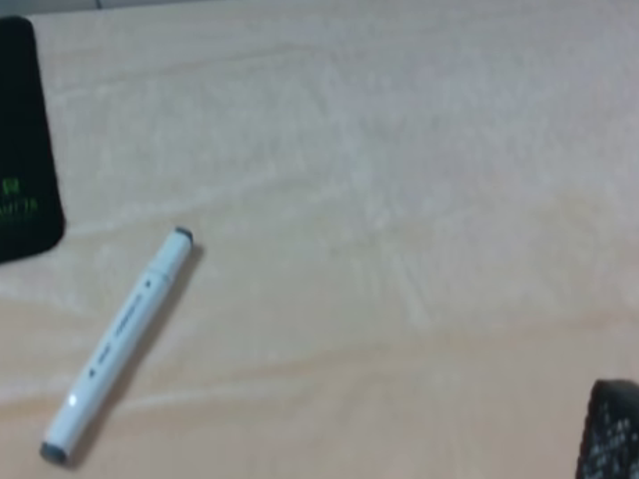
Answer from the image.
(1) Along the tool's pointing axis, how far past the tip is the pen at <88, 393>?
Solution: About 10.1 in, forward only.
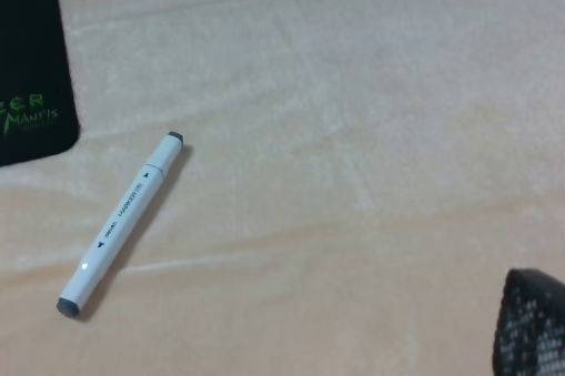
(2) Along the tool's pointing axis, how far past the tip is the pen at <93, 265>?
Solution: About 9.9 in, forward only.
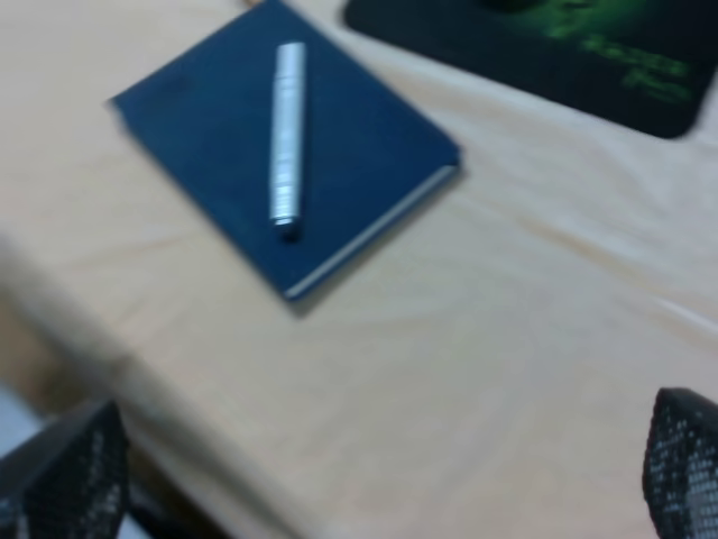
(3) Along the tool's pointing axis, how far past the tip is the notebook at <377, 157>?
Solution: About 13.3 in, forward only.
